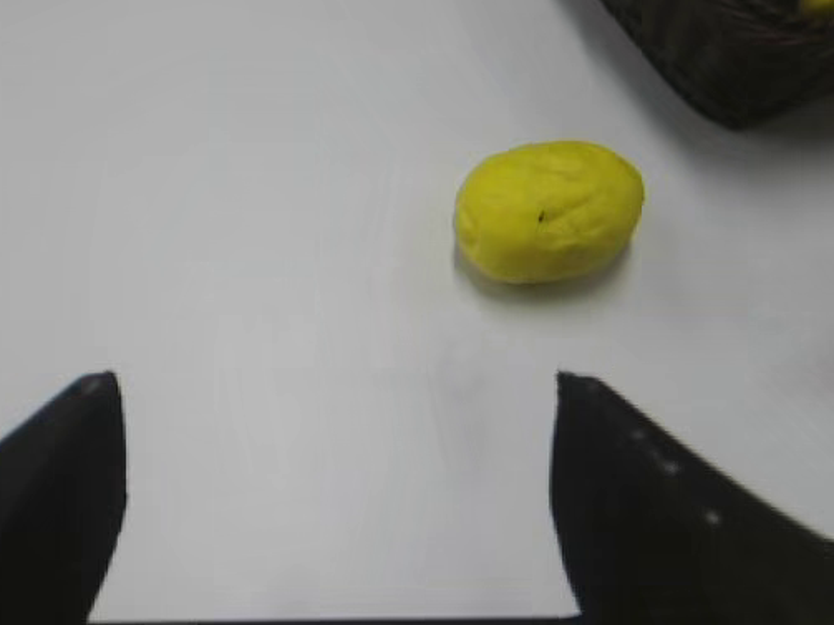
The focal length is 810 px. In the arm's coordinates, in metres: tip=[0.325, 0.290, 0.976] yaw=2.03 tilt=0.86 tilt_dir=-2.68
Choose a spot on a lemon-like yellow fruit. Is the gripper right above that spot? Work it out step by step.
Lemon-like yellow fruit: at (547, 211)
Spot straight below the gripper: (332, 578)
Error right in the picture: about 0.088 m
Error up in the picture: about 0.135 m
Picture right, in the arm's axes = (cos(yaw), sin(yaw)) = (cos(2.03), sin(2.03)) = (-0.443, 0.896)
Picture up, in the arm's axes = (-sin(yaw), cos(yaw)) = (-0.896, -0.443)
Move = error right * picture right + error up * picture up = 0.088 * (-0.443, 0.896) + 0.135 * (-0.896, -0.443) = (-0.160, 0.019) m
New position = tip + move = (0.325, 0.290) + (-0.160, 0.019) = (0.165, 0.309) m
Distance to move = sqrt((-0.160)^2 + 0.019^2) = 0.161 m
Lined up (within 0.02 m)? 0.161 >= 0.02, so no
